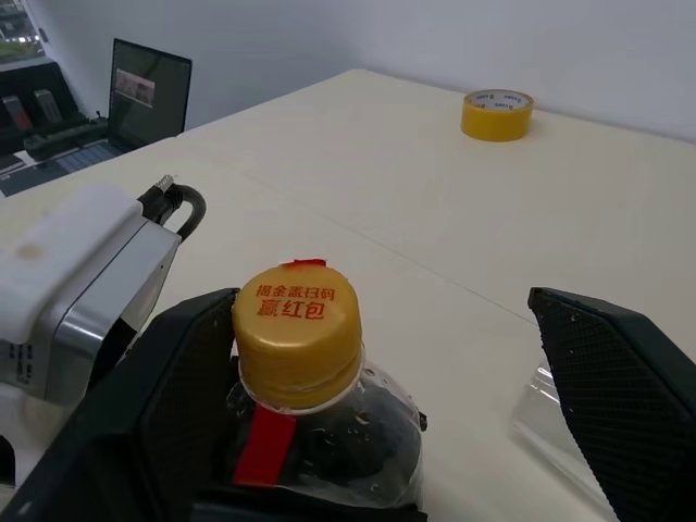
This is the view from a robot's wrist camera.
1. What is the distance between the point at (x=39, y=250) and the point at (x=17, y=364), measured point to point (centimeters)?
2.4 centimeters
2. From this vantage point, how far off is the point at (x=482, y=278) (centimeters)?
34.9 centimeters
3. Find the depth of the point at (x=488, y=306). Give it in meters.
0.326 meters
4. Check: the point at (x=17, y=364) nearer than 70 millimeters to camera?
No
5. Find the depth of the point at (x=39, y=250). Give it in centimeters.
9.2 centimeters
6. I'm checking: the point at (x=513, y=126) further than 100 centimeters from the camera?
No
